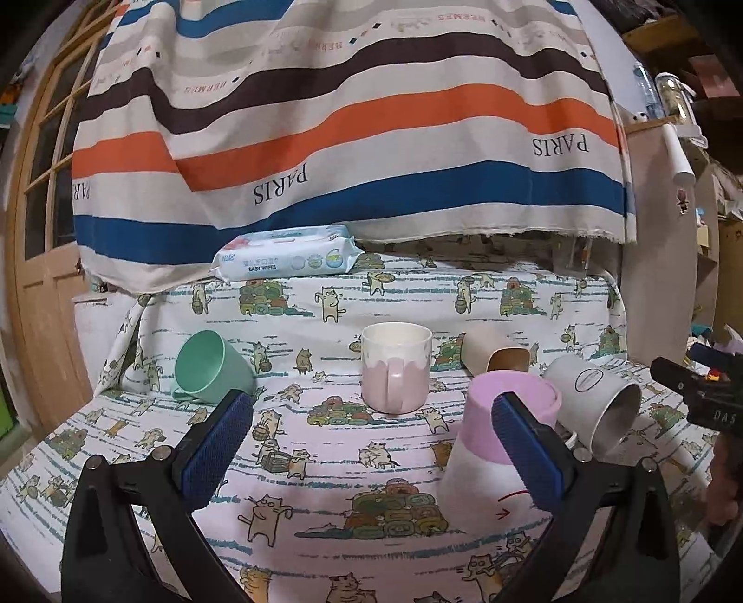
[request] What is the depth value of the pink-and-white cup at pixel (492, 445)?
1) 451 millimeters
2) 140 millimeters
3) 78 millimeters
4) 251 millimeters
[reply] 2
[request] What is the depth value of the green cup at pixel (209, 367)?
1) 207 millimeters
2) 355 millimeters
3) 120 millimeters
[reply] 2
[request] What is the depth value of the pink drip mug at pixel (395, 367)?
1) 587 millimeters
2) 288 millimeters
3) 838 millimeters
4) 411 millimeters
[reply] 2
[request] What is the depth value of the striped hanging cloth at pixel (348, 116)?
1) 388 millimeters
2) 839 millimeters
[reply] 1
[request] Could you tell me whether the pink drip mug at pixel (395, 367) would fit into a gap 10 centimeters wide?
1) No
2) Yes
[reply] 2
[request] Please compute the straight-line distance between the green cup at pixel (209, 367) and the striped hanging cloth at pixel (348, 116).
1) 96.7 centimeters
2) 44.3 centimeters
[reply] 2
